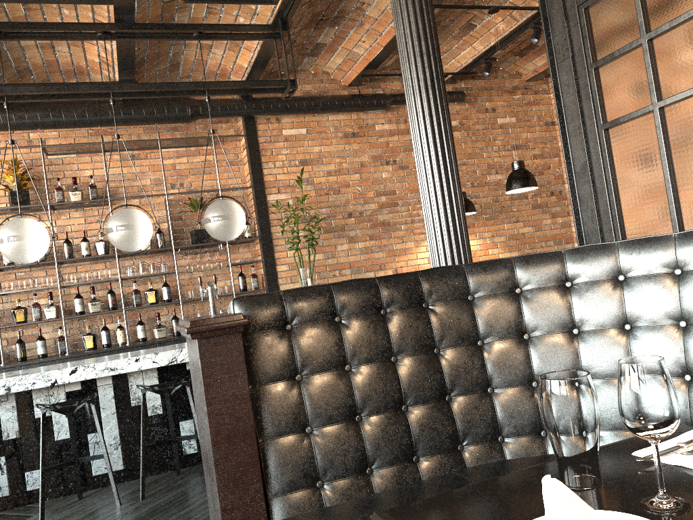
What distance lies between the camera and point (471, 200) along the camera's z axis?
7518 millimetres

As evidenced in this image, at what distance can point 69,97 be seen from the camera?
464cm

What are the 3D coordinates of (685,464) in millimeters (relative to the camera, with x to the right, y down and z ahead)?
(649, 392, 1150)

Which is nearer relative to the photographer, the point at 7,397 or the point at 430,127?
the point at 430,127

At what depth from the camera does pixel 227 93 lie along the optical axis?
199 inches

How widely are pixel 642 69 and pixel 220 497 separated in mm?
2465

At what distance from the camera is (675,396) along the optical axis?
3.19ft

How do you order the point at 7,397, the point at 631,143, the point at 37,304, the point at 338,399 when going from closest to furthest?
the point at 338,399 < the point at 631,143 < the point at 7,397 < the point at 37,304

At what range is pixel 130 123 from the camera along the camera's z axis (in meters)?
6.04

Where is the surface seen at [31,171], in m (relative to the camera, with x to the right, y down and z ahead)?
(-3.28, -0.92, 6.25)

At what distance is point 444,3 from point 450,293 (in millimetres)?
4124

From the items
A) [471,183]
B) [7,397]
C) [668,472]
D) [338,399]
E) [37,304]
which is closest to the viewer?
[668,472]

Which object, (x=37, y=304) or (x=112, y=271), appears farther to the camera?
(x=112, y=271)

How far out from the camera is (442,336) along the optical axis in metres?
2.22

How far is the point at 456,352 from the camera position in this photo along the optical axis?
7.25ft

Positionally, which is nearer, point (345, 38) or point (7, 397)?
point (7, 397)

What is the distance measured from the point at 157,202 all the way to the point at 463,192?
3444 millimetres

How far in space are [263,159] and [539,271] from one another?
191 inches

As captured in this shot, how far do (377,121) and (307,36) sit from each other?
1511 mm

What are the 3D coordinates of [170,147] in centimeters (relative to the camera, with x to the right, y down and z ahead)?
(-197, -126, 673)

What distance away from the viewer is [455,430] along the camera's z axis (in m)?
2.13

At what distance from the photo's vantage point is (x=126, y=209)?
14.9 ft

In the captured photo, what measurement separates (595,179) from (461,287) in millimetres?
1177
